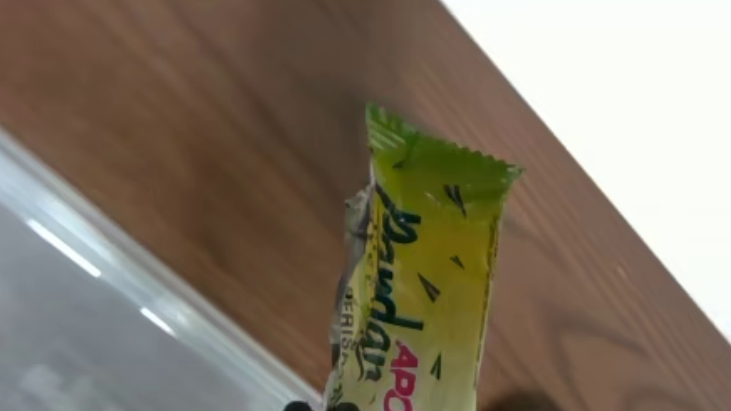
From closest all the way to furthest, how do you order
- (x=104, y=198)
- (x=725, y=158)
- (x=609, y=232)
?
(x=104, y=198), (x=725, y=158), (x=609, y=232)

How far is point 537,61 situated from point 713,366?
0.292 m

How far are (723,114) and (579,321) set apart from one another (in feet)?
0.497

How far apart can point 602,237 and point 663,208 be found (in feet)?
0.136

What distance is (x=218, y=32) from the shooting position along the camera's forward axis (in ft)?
0.896

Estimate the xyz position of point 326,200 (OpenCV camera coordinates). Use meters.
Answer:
(-0.022, -0.002, 0.293)

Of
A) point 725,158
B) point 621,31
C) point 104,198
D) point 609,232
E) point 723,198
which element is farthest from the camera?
point 609,232

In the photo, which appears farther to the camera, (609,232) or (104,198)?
(609,232)

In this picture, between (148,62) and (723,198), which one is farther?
(723,198)

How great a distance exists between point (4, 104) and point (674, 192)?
383mm

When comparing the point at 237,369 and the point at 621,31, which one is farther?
the point at 621,31

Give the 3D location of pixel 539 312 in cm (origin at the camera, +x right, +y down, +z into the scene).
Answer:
(11.2, 7.0, 36.1)

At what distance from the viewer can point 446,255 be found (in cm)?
10.7

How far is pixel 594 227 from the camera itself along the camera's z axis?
397 millimetres

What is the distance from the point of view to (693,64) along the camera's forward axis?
0.974 feet

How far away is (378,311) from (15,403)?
0.186 metres

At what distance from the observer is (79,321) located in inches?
8.66

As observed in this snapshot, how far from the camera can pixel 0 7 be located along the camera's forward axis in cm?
22.3

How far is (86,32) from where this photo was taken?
0.240m

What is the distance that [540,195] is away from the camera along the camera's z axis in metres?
0.374

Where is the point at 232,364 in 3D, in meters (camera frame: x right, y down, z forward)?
(-0.064, 0.076, 0.252)

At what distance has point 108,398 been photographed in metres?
0.221

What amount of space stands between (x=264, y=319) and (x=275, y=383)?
0.032 m
